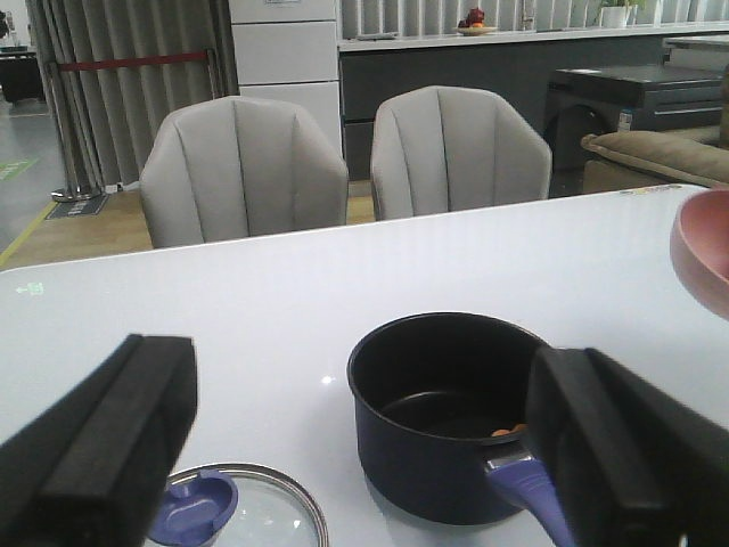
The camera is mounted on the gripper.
the spot at pixel (401, 340) depth estimate: 50.0cm.
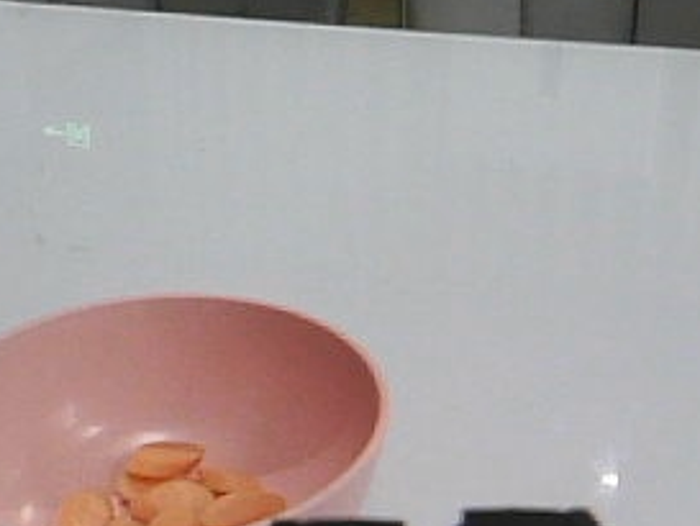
the spot at pixel (437, 316) depth estimate: 52.9cm.
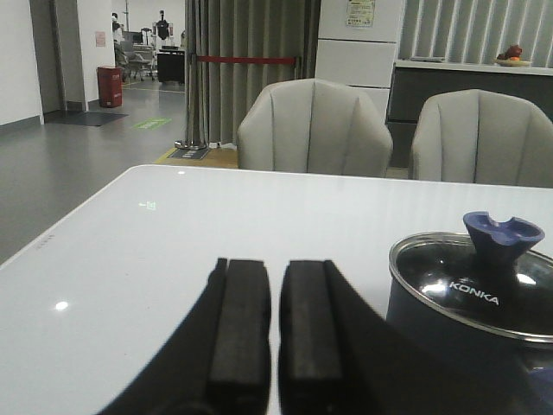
the spot at pixel (416, 182) depth estimate: 90.1cm.
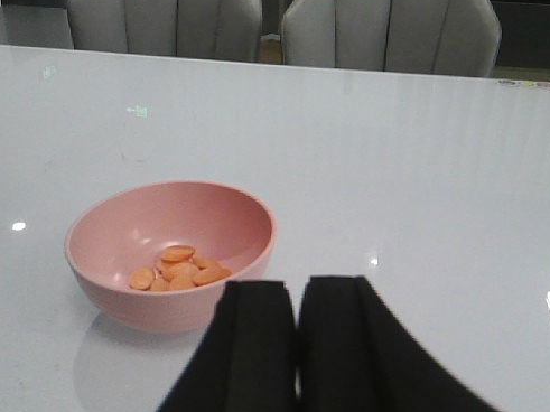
the spot at pixel (164, 213) depth estimate: 41.9cm.
